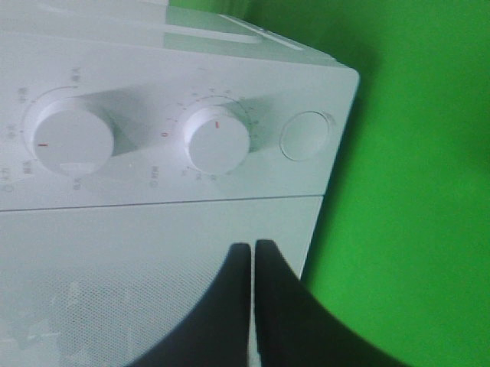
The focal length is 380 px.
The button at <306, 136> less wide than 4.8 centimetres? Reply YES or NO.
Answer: YES
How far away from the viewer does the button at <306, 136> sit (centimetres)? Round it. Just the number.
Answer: 24
